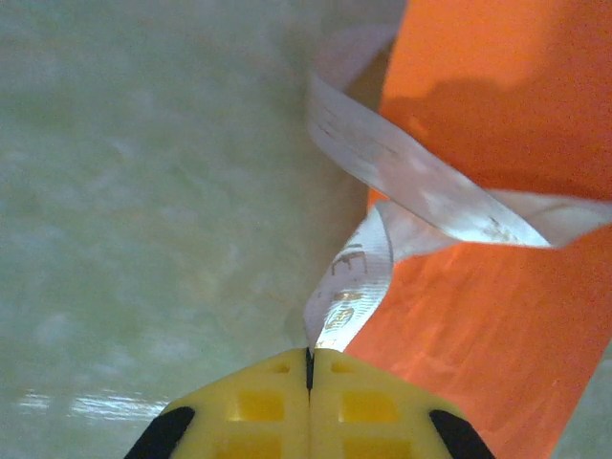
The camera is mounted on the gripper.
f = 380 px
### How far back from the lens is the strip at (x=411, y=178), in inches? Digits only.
6.6

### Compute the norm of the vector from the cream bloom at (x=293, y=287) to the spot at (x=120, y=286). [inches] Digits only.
not in this picture

